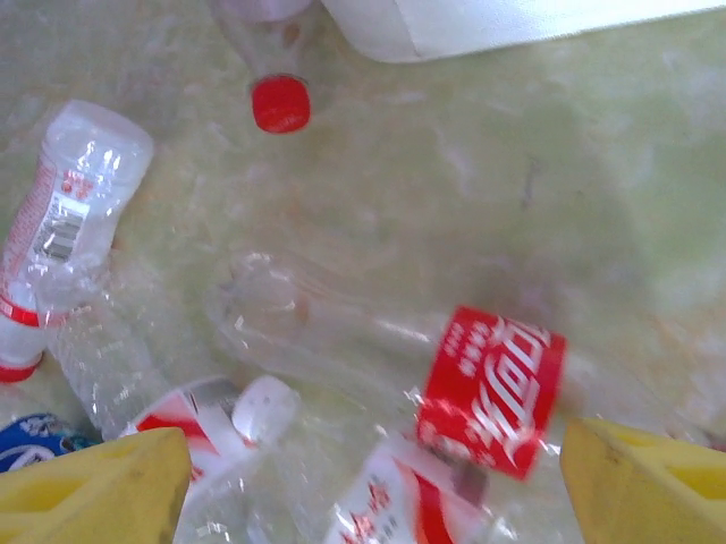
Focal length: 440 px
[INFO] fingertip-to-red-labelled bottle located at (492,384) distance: 0.083 m
